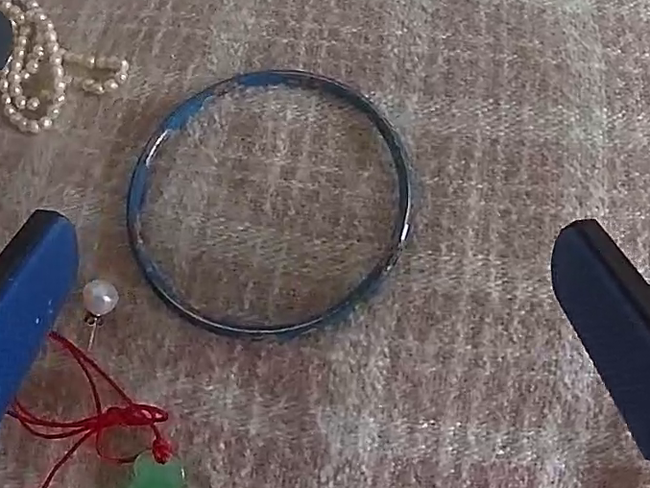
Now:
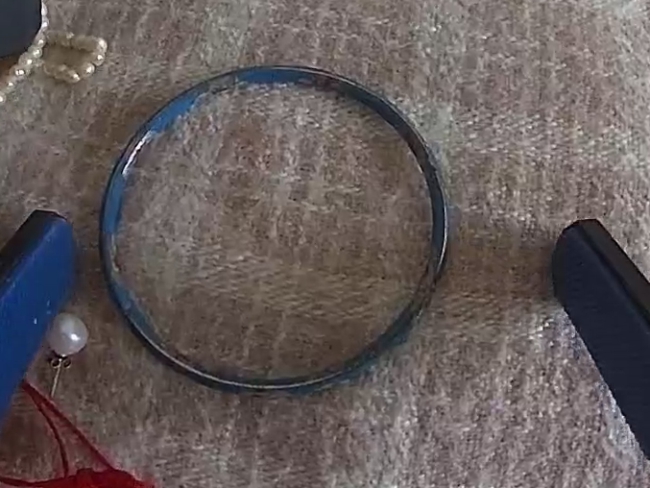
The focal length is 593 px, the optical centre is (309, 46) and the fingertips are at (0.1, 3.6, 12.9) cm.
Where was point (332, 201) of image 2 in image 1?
[315, 179]
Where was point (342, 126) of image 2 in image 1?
[324, 117]
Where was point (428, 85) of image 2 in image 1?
[396, 79]
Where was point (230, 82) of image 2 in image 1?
[231, 86]
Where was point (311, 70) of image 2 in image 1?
[298, 73]
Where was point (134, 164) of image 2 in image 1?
[155, 157]
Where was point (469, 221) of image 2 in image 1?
[432, 191]
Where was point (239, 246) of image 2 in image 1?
[240, 218]
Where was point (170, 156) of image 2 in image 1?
[183, 148]
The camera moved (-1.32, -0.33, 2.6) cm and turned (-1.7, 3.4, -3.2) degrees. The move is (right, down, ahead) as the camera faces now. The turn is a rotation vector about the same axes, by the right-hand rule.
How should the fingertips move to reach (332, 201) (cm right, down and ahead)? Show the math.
In image 1: (315, 179)
Lens distortion: small
Without the rotation = (315, 179) rotated by (1.7, -3.4, 3.2) degrees = (273, 160)
Shift in x = 273 − 332 = -59 px
Pixels from centre = 273 − 309 = -36 px
Depth = (focal length × move right − pixels from centre × move ahead) ÷ shift = (593 × (-1.32) − (-36) × 2.6) ÷ (-59) = (-782.76 − (-93.6)) ÷ (-59) = -689.16 ÷ (-59) = 11.7 cm
Right of the camera = (x − centre x) × depth ÷ focal length = (332 − 309) × 11.7 ÷ 593 = 0.5 cm
Down from the camera = (y − centre y) × depth ÷ focal length = (201 − 46) × 11.7 ÷ 593 = 3.1 cm
From the fingertips = (right, down, depth) − fingertips = (0.5, 3.1, 11.7) − (0.1, 3.6, 12.9) = (0.4, -0.5, -1.2) cm
Between the fingers? yes
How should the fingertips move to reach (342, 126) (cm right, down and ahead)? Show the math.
In image 1: (324, 117)
Lens distortion: small
Without the rotation = (324, 117) rotated by (1.7, -3.4, 3.2) degrees = (285, 99)
Shift in x = 285 − 342 = -57 px
Pixels from centre = 285 − 309 = -24 px
Depth = (focal length × move right − pixels from centre × move ahead) ÷ shift = (593 × (-1.32) − (-24) × 2.6) ÷ (-57) = (-782.76 − (-62.4)) ÷ (-57) = -720.36 ÷ (-57) = 12.6 cm
Right of the camera = (x − centre x) × depth ÷ focal length = (342 − 309) × 12.6 ÷ 593 = 0.7 cm
Down from the camera = (y − centre y) × depth ÷ focal length = (126 − 46) × 12.6 ÷ 593 = 1.7 cm
From the fingertips = (right, down, depth) − fingertips = (0.7, 1.7, 12.6) − (0.1, 3.6, 12.9) = (0.6, -1.9, -0.3) cm
Between the fingers? no
